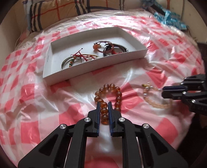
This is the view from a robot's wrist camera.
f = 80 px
The spot at pixel (68,83) sits 0.17 meters from the camera.
The white tray at (93,67) is at a depth of 0.18 meters.
Comparing the spot at pixel (111,132) and the spot at pixel (107,138), the more distant object is the spot at pixel (107,138).
The white tray at (93,67) lies at a distance from the spot at pixel (90,18) of about 0.65 meters.
From where the picture was taken, the spot at pixel (90,18) is about 0.52 meters away.
The distance between the lens and the spot at pixel (42,74) is 0.18 meters.
Of the spot at pixel (131,107) and the spot at pixel (103,145), the one with the larger depth is the spot at pixel (131,107).
